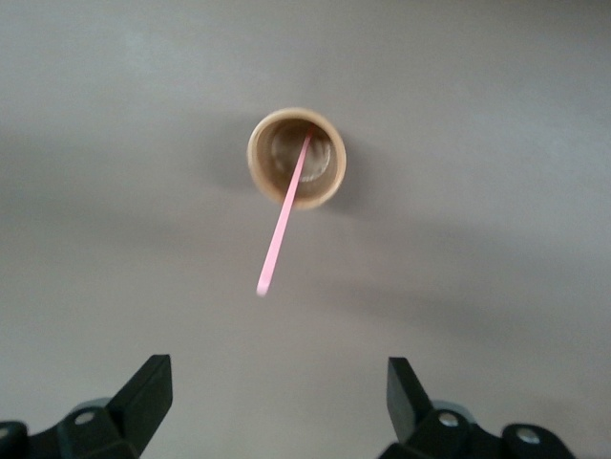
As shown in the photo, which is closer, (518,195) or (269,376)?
(518,195)

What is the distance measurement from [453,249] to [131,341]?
43.9 cm

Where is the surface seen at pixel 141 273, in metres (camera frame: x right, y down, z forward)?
(-0.213, 0.055, 0.471)

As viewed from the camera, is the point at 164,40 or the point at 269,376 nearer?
the point at 164,40

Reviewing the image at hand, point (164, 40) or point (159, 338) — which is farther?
point (159, 338)

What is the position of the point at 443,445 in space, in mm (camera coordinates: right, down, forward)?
(35, 55, 94)

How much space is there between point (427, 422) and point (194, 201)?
39.1 cm

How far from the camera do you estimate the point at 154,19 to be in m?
0.40

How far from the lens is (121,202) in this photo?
44.8 centimetres

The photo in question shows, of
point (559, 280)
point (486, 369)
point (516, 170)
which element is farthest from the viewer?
point (486, 369)

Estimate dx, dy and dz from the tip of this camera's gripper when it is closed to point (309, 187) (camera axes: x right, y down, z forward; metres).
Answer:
(0.013, -0.106, 0.232)

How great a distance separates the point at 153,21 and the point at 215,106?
108mm

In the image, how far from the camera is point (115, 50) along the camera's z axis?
0.40 meters

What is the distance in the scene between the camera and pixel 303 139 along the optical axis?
41.2cm

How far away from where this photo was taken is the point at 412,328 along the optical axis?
0.48 metres

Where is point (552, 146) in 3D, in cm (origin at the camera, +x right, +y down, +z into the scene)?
(27.6, -9.5, 41.3)

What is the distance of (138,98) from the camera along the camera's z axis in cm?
41.6

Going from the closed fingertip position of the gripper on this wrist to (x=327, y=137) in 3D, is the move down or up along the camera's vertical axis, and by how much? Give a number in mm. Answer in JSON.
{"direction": "up", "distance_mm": 164}

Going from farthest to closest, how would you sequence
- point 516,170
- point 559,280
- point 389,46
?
point 559,280 > point 516,170 > point 389,46

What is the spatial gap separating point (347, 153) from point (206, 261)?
21.8 centimetres

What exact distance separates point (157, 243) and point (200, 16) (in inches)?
10.40

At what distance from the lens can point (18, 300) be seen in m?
0.49

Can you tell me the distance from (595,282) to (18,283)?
73.6 centimetres

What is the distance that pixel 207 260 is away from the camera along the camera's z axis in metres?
0.46

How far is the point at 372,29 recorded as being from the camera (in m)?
0.39

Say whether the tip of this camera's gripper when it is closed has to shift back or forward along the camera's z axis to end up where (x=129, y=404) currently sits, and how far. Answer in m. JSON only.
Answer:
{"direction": "back", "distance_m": 0.050}

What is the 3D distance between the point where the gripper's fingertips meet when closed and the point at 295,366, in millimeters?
356
